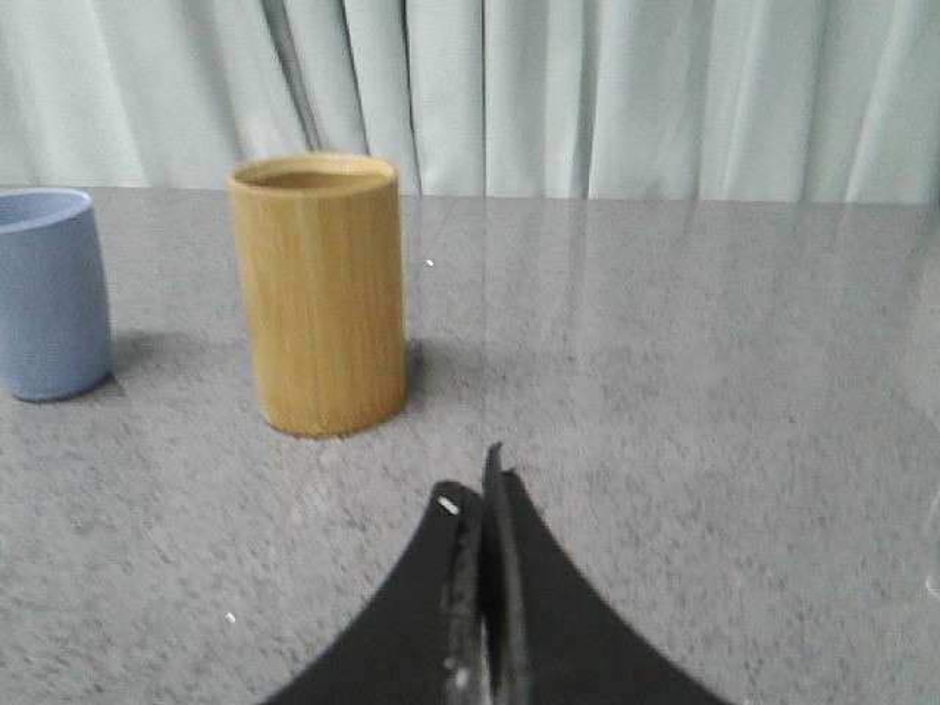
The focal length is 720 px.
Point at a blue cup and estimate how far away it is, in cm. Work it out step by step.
Location: (53, 294)
Opposite edges: (55, 188), (55, 398)
Size in the image = 398 - 188 = 210 px
True size ≈ 12.0 cm
Depth = focal length × true size / size in the image = 720 × 12.0 / 210 = 41.1 cm
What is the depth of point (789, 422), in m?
0.38
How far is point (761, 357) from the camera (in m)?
0.44
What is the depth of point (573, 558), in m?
0.29
